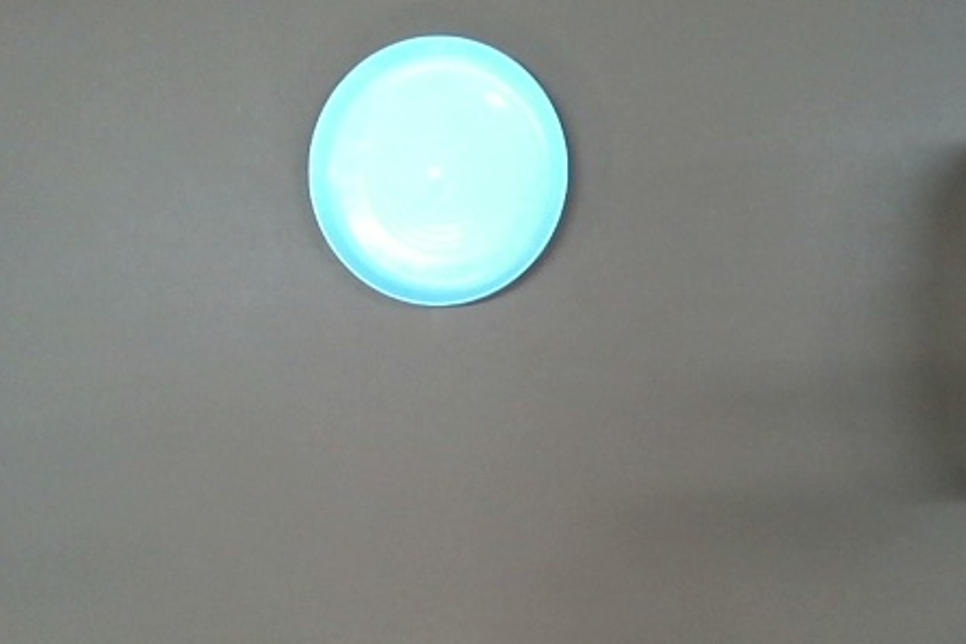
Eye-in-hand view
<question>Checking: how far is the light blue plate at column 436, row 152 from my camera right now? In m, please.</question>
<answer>0.602 metres</answer>
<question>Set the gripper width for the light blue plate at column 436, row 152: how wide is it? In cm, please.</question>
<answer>18.3 centimetres</answer>
